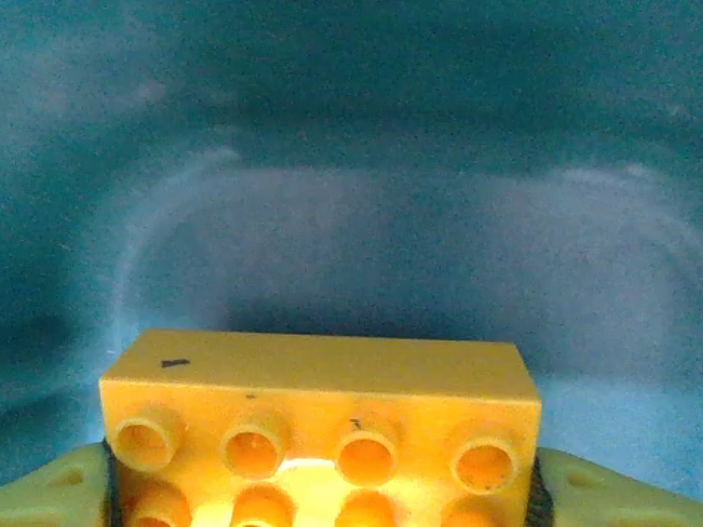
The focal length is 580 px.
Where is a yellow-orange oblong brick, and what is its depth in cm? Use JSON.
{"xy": [317, 456], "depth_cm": 8.6}
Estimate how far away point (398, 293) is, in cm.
11.6
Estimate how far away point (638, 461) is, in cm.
11.1
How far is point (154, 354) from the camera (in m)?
0.095
